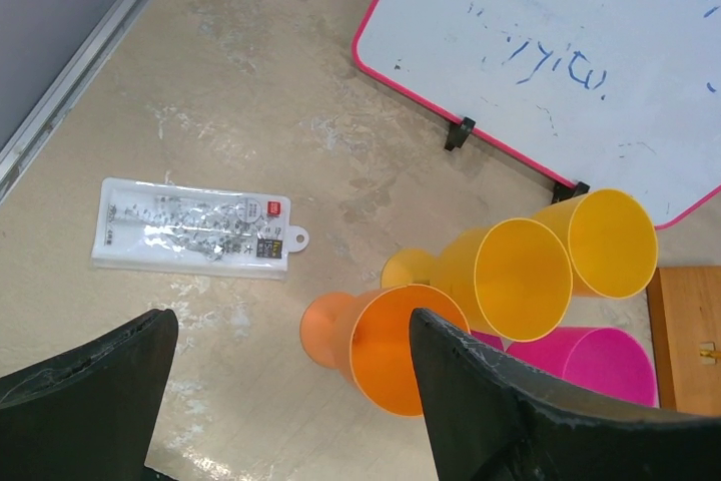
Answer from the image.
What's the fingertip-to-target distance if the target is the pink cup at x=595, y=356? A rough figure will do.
31 centimetres.

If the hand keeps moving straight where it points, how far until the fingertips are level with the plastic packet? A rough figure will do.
20 centimetres.

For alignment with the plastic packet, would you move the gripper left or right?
Left.

